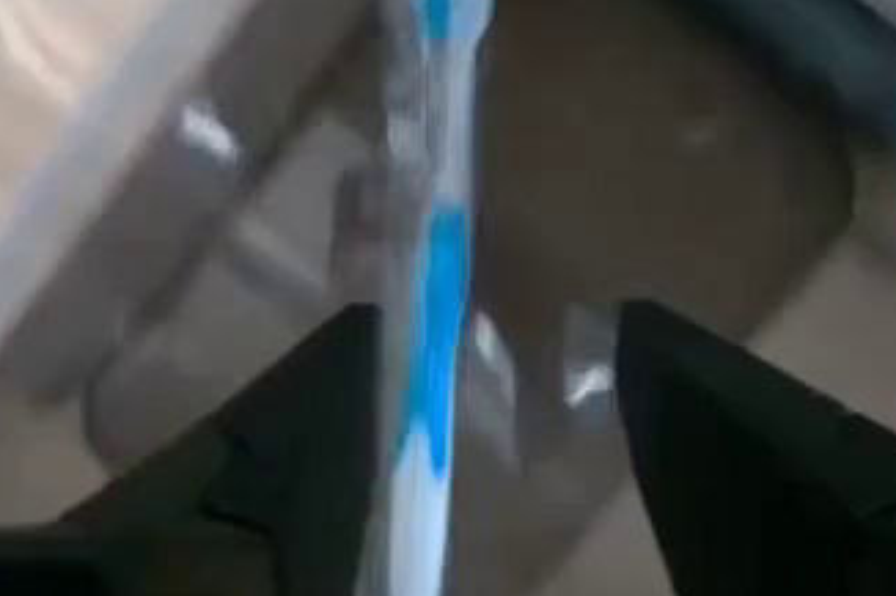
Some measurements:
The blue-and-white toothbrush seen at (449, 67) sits 9.6 cm from the gripper's fingertips.
